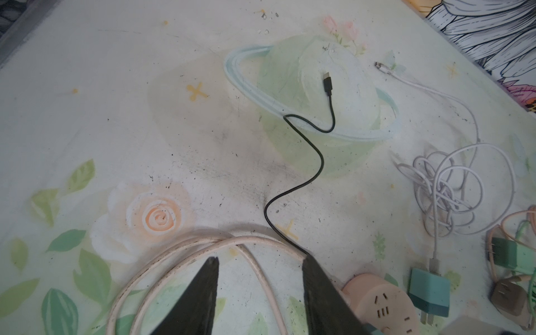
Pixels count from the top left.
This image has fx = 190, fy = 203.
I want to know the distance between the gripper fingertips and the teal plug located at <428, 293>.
28.2 cm.

